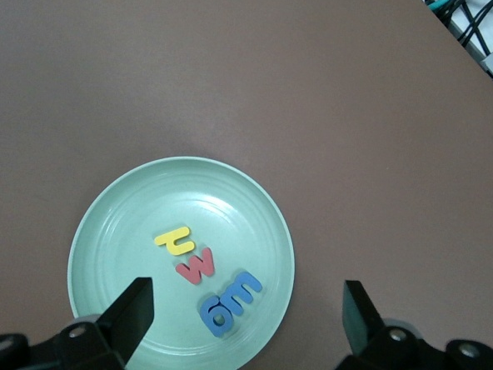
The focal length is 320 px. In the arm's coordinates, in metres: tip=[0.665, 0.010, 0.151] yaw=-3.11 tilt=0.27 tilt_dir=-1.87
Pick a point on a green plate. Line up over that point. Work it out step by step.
Green plate: pixel (125, 220)
Where the gripper would land: (245, 264)
Error right in the image ≈ -0.114 m
Error up in the image ≈ 0.044 m
Image right, in the arm's axes = (cos(yaw), sin(yaw)) = (cos(-3.11), sin(-3.11)) = (-1.000, -0.032)
Image up, in the arm's axes = (-sin(yaw), cos(yaw)) = (0.032, -1.000)
Move = error right * image right + error up * image up = -0.114 * (-1.000, -0.032) + 0.044 * (0.032, -1.000) = (0.115, -0.040) m
Target = tip + move = (0.665, 0.010) + (0.115, -0.040) = (0.780, -0.030) m
Length of the move = sqrt(0.115^2 + (-0.040)^2) = 0.122 m
Already lined up (within 0.02 m)? 0.122 >= 0.02, so no
